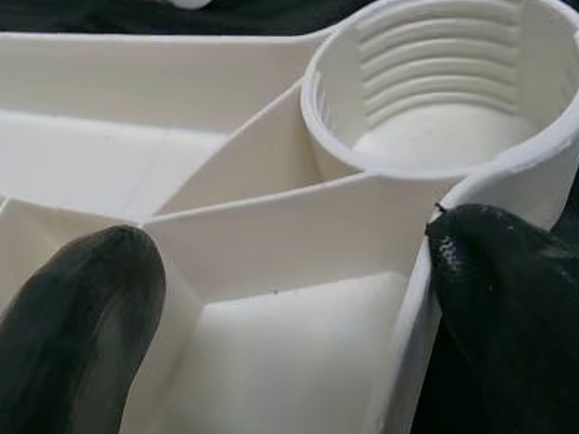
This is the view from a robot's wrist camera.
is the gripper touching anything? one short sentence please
yes, the black finger on the right looks to be up against the outer wall of the white plastic piece.

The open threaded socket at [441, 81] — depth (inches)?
5.3

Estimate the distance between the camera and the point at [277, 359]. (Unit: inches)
4.9

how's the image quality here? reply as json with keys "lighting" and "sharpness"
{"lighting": "soft and fairly even", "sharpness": "a bit soft and low-res"}

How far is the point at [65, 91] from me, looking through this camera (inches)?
7.6

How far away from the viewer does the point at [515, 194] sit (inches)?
4.0

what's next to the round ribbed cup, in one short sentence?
the cup sits next to the walled compartments of the white tray.

